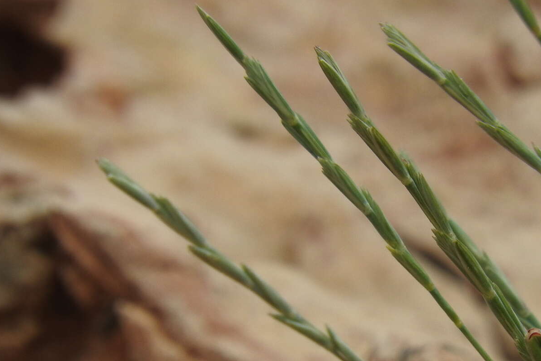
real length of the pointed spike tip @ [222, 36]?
Maybe 14mm.
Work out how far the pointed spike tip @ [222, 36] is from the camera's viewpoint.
Roughly 188mm from the viewpoint.
